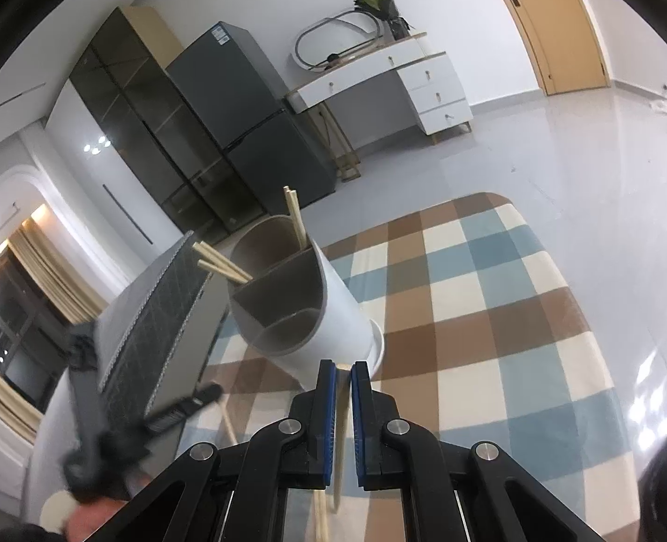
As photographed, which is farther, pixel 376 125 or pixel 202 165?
pixel 376 125

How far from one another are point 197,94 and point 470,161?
5.305 ft

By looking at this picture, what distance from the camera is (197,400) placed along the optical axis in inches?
8.05

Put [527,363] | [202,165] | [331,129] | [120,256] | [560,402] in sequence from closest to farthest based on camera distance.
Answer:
[560,402] → [527,363] → [202,165] → [331,129] → [120,256]

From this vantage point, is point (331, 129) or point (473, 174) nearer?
point (473, 174)

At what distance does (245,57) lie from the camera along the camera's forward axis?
125.8cm

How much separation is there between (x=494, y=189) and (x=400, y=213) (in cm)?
42.5

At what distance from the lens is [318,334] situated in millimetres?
235

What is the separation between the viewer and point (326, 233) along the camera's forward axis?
4.737 ft

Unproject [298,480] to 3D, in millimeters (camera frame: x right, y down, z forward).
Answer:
(-10, 55, 61)

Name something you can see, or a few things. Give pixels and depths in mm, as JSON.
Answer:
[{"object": "white cylindrical utensil holder", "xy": [336, 316], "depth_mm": 247}, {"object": "pale grey floor", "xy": [569, 159], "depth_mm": 886}]

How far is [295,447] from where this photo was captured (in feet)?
0.23

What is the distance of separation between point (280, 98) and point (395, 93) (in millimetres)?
871

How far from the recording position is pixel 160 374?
76.7 cm

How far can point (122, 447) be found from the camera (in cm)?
11.1

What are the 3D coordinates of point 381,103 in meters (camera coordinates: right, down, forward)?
(0.347, -1.262, 1.874)

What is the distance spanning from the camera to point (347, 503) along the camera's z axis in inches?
7.79

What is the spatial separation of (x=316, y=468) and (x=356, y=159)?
7.161ft
